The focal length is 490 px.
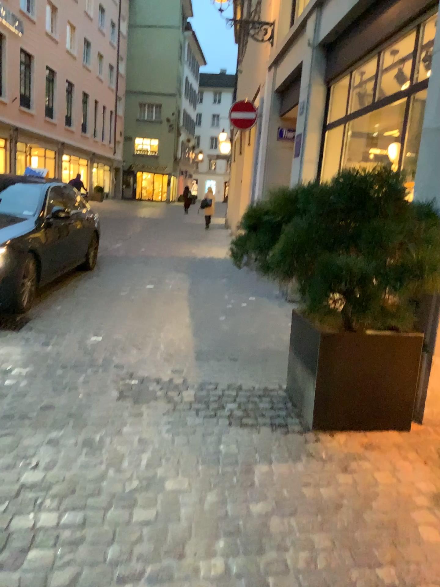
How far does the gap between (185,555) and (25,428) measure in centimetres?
134

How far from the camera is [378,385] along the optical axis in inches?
109

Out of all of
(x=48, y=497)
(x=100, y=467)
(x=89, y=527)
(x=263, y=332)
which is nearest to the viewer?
(x=89, y=527)

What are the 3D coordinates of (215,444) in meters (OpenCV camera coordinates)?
(-0.02, 0.86, 2.64)

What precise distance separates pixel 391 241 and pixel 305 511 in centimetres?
137

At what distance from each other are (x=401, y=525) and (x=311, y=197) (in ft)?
5.34

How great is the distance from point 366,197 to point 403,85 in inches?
75.7

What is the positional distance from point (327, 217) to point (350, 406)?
109cm

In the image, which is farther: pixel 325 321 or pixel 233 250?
pixel 233 250

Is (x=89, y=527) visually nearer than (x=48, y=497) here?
Yes

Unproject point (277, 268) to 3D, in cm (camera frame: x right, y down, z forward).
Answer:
(31, -10, 256)

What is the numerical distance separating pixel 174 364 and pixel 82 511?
1.90m

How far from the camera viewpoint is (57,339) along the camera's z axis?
440cm

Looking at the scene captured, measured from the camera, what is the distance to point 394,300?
242 centimetres

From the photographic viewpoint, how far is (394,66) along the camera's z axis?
13.3ft

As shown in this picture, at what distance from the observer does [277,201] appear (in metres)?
2.90

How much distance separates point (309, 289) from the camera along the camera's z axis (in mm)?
2436

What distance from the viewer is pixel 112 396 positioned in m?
3.19

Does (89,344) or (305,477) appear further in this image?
(89,344)

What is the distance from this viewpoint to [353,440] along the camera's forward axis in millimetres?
2787

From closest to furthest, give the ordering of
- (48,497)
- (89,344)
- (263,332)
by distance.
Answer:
1. (48,497)
2. (89,344)
3. (263,332)

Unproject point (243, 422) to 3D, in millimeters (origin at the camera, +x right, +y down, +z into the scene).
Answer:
(144, 813, 2932)

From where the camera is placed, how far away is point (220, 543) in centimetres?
187
